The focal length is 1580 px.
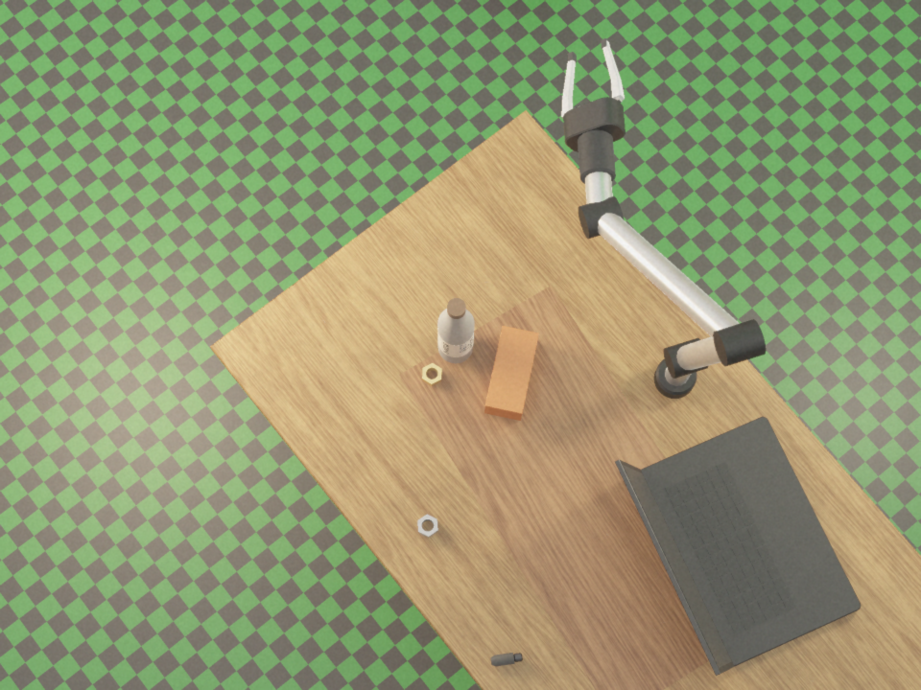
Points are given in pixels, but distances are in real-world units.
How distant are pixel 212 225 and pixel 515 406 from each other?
3.737 ft

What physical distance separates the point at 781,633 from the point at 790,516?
195 millimetres

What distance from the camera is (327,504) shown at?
332.8 centimetres

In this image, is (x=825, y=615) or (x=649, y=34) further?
(x=649, y=34)

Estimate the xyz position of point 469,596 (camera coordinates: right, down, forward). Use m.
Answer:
(0.015, 0.412, 2.593)

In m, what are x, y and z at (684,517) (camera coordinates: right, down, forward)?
(0.370, 0.286, 2.618)

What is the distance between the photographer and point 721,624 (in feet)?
8.44

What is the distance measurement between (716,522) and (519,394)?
38.8cm

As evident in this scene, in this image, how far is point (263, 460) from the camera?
10.998 feet

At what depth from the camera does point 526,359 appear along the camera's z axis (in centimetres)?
264.7

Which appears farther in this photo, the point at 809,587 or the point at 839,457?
the point at 839,457

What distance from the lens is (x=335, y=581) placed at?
3.29m

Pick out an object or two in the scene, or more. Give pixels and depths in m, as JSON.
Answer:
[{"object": "nut", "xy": [424, 519], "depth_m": 2.609}, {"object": "plug", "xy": [506, 658], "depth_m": 2.548}]

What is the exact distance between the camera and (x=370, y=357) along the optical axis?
2.70 meters

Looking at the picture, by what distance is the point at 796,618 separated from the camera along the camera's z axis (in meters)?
2.58

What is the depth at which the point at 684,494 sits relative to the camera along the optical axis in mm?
2628

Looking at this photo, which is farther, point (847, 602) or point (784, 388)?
point (784, 388)

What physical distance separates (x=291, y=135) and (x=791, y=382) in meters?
1.23
